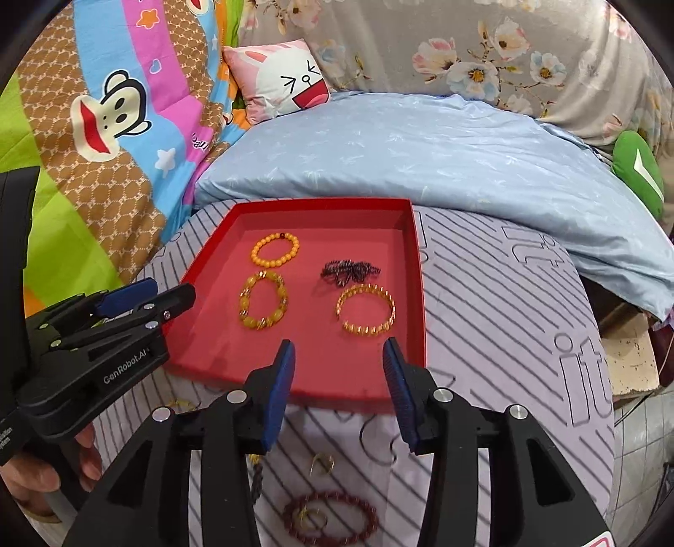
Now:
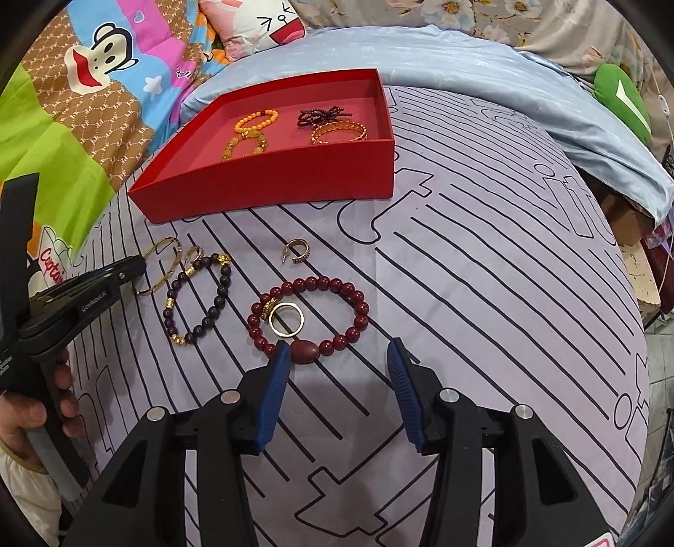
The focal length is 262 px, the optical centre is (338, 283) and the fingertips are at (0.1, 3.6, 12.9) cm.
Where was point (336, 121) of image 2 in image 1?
[364, 284]
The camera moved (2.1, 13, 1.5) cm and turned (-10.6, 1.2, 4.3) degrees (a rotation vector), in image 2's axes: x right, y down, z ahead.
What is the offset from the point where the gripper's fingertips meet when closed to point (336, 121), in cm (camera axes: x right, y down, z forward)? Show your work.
Same point in image 1: (364, 284)
Lens distortion: too large to triangulate
Estimated depth ~ 25.2 cm
Right of the camera ~ -0.2 cm
Down from the camera ~ -18.0 cm
Offset = (right, down, depth) - fingertips = (-0.2, -18.0, 25.2) - (0.1, 3.6, 12.9) = (-0.3, -21.6, 12.3) cm
If I closed now, would that point be between the fingertips? no
